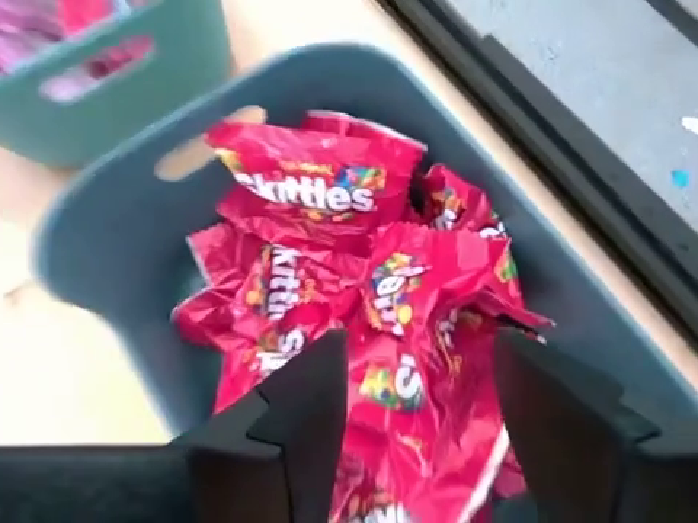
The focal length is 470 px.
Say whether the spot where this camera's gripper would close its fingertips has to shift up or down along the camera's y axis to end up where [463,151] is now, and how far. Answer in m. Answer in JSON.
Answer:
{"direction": "up", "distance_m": 0.057}

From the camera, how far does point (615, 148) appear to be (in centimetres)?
117.5

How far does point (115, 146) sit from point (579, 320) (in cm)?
23.1

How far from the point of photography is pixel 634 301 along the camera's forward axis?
21.6 cm

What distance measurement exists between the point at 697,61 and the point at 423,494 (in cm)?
157.3

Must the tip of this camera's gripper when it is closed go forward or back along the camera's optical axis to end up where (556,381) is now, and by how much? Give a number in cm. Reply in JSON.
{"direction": "back", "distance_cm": 3.3}

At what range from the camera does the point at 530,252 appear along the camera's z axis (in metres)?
0.16

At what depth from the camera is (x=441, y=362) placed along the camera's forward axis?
15.4 centimetres

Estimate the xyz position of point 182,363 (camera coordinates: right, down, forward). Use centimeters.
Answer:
(-7.0, 4.3, 20.2)

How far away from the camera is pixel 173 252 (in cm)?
21.4

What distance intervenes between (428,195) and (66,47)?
146 mm

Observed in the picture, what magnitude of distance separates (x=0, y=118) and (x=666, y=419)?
0.792 feet

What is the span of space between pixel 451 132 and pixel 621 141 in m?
1.25

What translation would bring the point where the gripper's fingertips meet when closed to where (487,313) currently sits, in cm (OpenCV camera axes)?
(3.0, -0.1, 5.1)

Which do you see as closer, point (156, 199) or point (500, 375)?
point (500, 375)

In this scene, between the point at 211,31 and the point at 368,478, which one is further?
the point at 211,31

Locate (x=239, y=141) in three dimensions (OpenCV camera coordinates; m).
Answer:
(-0.039, -0.043, 0.172)

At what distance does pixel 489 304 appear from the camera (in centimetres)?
15.0

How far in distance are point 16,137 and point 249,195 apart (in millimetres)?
107

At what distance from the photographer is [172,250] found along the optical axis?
0.21 m

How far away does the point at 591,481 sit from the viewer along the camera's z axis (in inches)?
2.52

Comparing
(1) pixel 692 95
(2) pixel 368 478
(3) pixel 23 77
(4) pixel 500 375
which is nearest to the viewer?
(4) pixel 500 375

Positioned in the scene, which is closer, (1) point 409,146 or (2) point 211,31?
(1) point 409,146

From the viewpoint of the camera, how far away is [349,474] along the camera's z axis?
15.9cm

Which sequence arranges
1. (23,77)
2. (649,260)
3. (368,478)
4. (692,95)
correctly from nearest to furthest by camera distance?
(368,478) → (23,77) → (649,260) → (692,95)

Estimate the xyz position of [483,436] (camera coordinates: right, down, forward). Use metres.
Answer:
(0.043, 0.056, 0.146)

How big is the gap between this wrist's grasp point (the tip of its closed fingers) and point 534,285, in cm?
7.8
